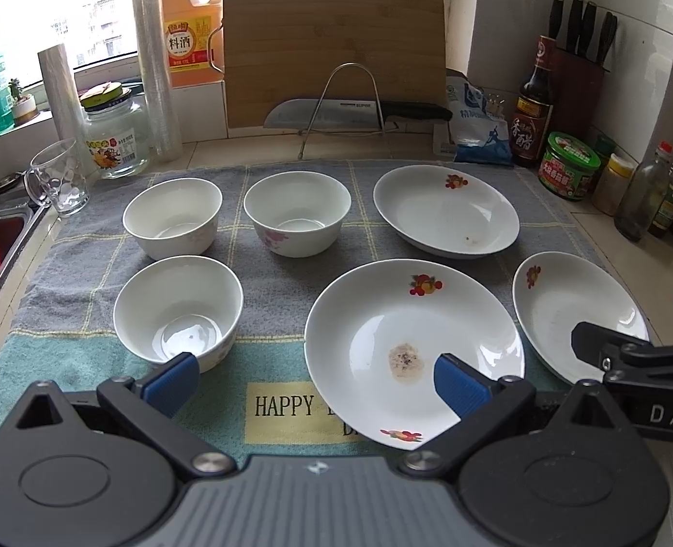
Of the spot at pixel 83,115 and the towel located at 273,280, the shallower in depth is the towel located at 273,280.
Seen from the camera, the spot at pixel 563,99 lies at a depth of 500 mm.
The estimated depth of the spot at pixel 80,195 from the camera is 434 mm.
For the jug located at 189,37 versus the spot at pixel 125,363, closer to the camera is the spot at pixel 125,363.
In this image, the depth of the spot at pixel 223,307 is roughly 301 mm.
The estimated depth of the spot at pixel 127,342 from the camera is 239 mm.
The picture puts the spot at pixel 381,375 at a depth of 285 mm.
